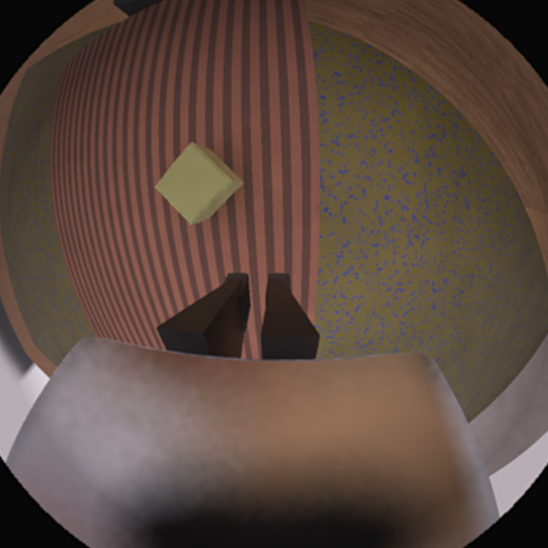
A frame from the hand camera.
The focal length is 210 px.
<question>Where along the depth axis is the cube located at 198,183, counting from the camera?</question>
<answer>3.5 inches</answer>
<question>closest to cam between pixel 377,214 and pixel 299,285?</question>
<answer>pixel 377,214</answer>
<question>So how far away from us is pixel 416,136 in this picture?</question>
<answer>3.8 inches</answer>
<question>Estimate, in the real 3D scene, the distance from pixel 377,214 to the cube located at 198,183.</question>
<answer>4.4 inches</answer>
<question>Who's farther from the camera here, pixel 284,201 or pixel 132,280?</question>
<answer>pixel 132,280</answer>
